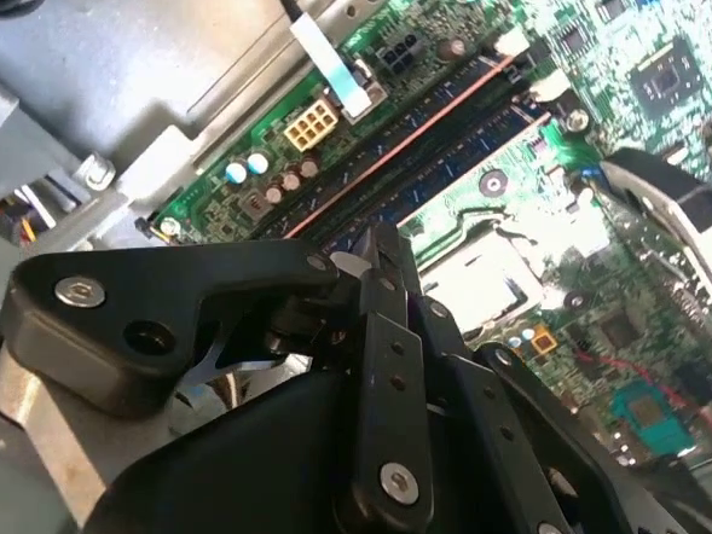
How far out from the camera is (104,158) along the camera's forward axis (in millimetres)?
193

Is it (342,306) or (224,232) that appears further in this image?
(224,232)

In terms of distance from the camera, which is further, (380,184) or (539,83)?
(380,184)

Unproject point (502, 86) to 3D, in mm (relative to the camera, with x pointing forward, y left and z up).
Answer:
(174, -54, 66)

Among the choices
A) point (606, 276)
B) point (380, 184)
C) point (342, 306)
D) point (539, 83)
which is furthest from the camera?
point (606, 276)

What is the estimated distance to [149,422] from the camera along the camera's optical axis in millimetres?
69

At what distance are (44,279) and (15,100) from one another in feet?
0.359

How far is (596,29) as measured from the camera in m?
0.168

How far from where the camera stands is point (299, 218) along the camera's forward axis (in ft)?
0.589

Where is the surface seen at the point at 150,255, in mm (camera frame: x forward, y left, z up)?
(85, 36, 2)

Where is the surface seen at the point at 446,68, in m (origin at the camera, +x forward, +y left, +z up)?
(0.174, -0.033, 0.073)

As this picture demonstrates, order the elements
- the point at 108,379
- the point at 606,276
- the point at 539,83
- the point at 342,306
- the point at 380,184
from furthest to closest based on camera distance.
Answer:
the point at 606,276, the point at 380,184, the point at 539,83, the point at 342,306, the point at 108,379

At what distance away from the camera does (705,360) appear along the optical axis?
0.784ft

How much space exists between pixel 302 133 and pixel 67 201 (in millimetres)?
109

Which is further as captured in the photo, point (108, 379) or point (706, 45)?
point (706, 45)

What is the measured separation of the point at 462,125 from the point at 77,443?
16.2 cm

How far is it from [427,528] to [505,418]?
3.1 cm

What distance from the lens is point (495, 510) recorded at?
68mm

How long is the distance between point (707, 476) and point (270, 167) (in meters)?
0.239

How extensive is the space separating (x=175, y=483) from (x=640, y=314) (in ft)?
0.772

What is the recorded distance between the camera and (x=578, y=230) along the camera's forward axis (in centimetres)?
20.7

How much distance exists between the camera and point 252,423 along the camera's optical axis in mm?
69

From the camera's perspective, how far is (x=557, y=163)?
193 mm
